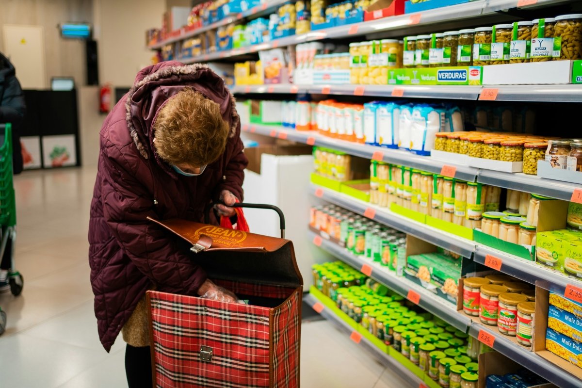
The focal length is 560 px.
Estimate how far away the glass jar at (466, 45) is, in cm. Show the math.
Edges: (467, 29), (464, 66)
True size: about 16.0 cm
Size in the image = sqrt((467 - 464)^2 + (66 - 29)^2) = 37 px
Depth = focal length * true size / size in the image = 560 * 16.0 / 37 = 242.2 cm
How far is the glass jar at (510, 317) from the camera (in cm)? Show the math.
Edges: (514, 292), (501, 333)
True size: about 17.1 cm
Size in the image = sqrt((514 - 501)^2 + (333 - 292)^2) = 43 px
Depth = focal length * true size / size in the image = 560 * 17.1 / 43 = 222.7 cm
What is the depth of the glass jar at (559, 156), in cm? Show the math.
Edges: (557, 139), (557, 168)
True size: about 10.1 cm
Size in the image = 168 - 139 = 29 px
Depth = focal length * true size / size in the image = 560 * 10.1 / 29 = 195.0 cm
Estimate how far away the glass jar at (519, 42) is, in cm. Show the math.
Edges: (521, 21), (519, 62)
True size: about 15.7 cm
Size in the image = sqrt((521 - 519)^2 + (62 - 21)^2) = 41 px
Depth = focal length * true size / size in the image = 560 * 15.7 / 41 = 214.4 cm
